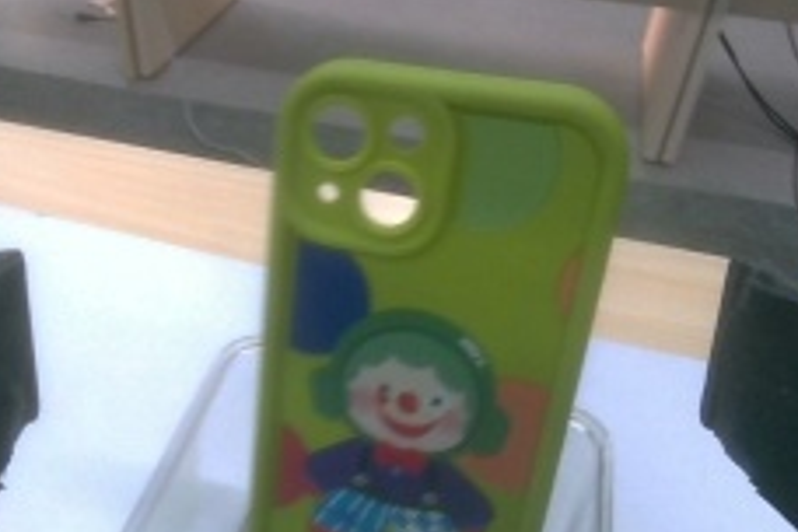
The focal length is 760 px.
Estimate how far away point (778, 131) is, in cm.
166.0
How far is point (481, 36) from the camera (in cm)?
204.5
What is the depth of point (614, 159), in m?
0.157
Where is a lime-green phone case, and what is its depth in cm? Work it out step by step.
Location: (432, 337)
Opposite edges: (266, 338), (579, 376)
Apparent span = √((579 - 266)² + (376 - 338)²) = 315 px
True span ≈ 7.5 cm
Distance = focal length · true span / apparent span = 760 · 7.5 / 315 = 18.1 cm
